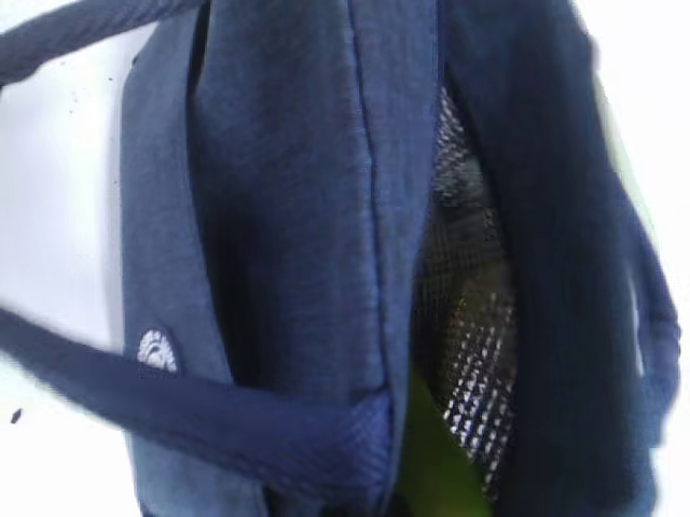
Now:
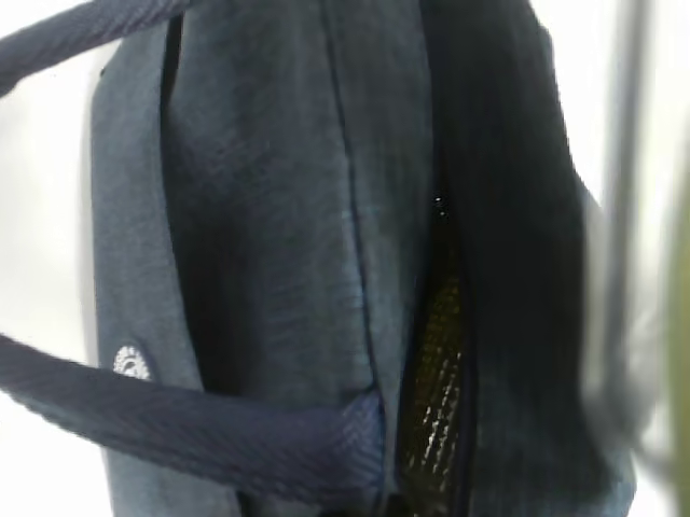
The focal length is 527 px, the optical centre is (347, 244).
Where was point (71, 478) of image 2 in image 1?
[99, 462]
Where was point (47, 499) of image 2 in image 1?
[76, 482]
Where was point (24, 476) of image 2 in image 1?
[53, 460]
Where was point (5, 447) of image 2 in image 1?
[35, 432]
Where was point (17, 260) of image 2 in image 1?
[44, 249]
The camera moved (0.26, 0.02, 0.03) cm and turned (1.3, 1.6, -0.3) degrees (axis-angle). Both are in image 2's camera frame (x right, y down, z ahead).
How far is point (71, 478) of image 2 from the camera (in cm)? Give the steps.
In image 1: (99, 462)
Lens distortion: small
Corrected for the turn = (99, 462) rotated by (-1.3, -1.6, 0.3) degrees = (77, 478)
Disparity in x = 77 - 71 = 6 px, too small to triangulate
Depth ≈ 27.3 cm
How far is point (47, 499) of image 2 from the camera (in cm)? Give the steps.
In image 1: (76, 482)
Lens distortion: small
Corrected for the turn = (76, 482) rotated by (-1.3, -1.6, 0.3) degrees = (53, 499)
Disparity in x = 53 - 47 = 6 px, too small to triangulate
Depth ≈ 26.9 cm
